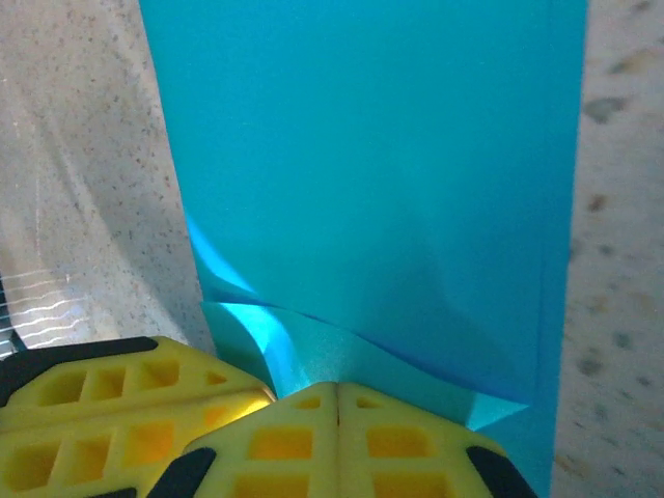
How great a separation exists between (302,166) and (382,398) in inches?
2.00

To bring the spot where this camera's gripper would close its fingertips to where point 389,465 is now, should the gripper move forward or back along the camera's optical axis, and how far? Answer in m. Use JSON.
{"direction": "back", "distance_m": 0.033}

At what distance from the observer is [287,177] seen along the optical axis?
90mm

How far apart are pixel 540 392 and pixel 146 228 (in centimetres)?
14.4

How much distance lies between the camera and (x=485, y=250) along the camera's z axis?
63 millimetres

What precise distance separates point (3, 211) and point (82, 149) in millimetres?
287

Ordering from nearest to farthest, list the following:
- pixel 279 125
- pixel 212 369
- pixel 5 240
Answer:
pixel 279 125 < pixel 212 369 < pixel 5 240

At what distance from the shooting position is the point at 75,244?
0.234 metres

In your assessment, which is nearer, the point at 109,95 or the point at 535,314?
the point at 535,314

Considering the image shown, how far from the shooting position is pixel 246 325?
115mm

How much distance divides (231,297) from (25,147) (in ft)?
0.842

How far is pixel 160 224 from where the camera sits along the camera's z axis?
147mm

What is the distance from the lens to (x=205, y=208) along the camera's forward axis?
11.9cm

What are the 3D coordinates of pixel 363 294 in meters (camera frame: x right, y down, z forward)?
(0.006, 0.008, 0.082)

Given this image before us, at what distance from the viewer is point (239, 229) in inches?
4.26

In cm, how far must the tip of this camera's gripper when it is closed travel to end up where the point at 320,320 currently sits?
2.0

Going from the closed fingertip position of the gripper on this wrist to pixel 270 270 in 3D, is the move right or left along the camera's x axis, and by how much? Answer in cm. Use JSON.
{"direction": "left", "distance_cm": 1.7}

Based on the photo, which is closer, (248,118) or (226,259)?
(248,118)

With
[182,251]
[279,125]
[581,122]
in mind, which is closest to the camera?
[581,122]

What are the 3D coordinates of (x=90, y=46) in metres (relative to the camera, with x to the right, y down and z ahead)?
(-0.098, -0.083, 0.161)

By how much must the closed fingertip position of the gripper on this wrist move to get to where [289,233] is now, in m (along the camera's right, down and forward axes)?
(-0.011, -0.039, 0.001)

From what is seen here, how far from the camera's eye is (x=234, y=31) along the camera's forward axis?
93mm

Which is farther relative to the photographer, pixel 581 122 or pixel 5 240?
pixel 5 240

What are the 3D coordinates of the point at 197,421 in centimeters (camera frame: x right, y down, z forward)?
(-3.3, 4.0, 9.7)

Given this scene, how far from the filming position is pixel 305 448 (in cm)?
7.3

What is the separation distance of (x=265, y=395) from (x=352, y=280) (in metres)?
0.045

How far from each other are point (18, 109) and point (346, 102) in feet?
0.967
